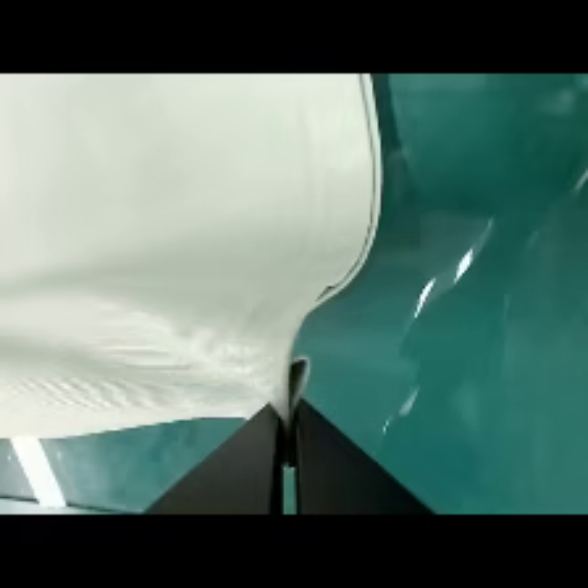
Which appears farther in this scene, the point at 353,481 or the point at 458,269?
the point at 458,269

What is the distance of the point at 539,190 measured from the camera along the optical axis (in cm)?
20.9

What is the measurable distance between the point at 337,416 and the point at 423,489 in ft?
0.200

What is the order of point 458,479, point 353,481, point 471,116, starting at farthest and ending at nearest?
point 458,479 → point 471,116 → point 353,481

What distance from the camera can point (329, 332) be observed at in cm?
26.4

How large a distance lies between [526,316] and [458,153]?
0.240 feet

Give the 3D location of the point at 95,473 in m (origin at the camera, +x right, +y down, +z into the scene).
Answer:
(-0.102, 0.094, 0.385)

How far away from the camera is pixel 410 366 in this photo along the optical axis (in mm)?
260

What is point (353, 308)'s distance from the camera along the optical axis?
0.828 feet

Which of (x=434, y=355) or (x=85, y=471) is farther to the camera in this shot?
(x=85, y=471)

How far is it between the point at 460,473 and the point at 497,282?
10.9 cm

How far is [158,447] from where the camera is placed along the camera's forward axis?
1.143ft

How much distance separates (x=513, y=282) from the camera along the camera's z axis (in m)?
0.230

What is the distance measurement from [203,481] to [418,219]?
0.146m

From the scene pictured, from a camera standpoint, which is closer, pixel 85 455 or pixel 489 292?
pixel 489 292

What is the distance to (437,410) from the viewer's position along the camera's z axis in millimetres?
277

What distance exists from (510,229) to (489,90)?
1.96 inches

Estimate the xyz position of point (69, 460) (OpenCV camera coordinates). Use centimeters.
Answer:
(-11.9, 8.6, 38.4)

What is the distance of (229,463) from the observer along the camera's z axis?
4.82 inches

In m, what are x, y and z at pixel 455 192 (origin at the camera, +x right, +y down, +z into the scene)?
(0.071, -0.047, 0.212)

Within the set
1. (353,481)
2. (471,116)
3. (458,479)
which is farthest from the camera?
(458,479)

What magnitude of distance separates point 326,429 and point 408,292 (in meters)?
0.112

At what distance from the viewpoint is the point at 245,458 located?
0.125 metres
